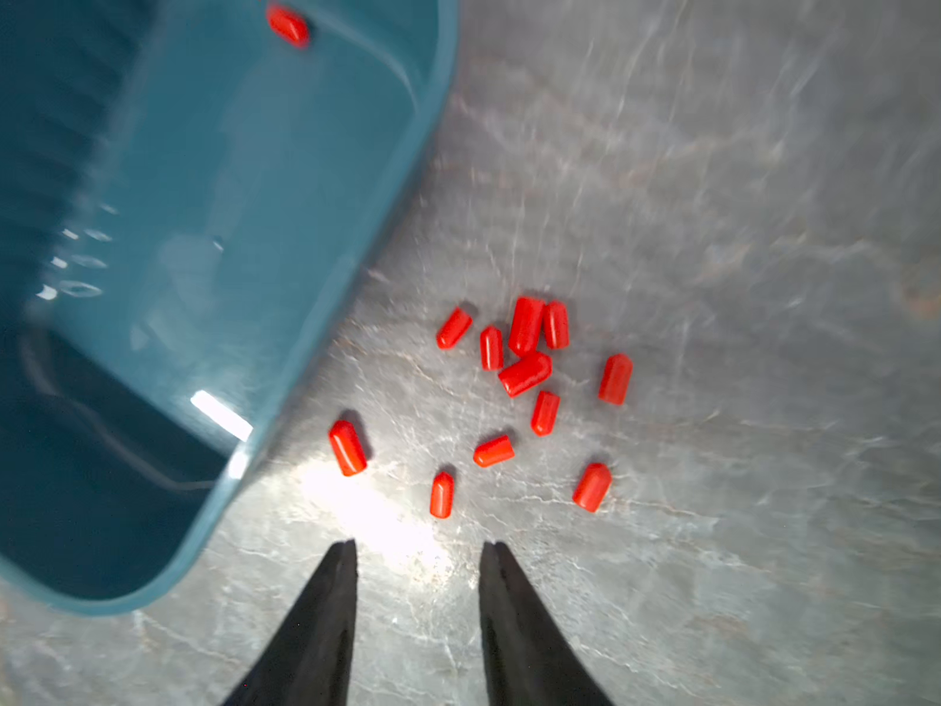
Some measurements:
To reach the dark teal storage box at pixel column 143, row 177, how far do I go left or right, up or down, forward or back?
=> Left by 0.133 m, up by 0.070 m, forward by 0.142 m.
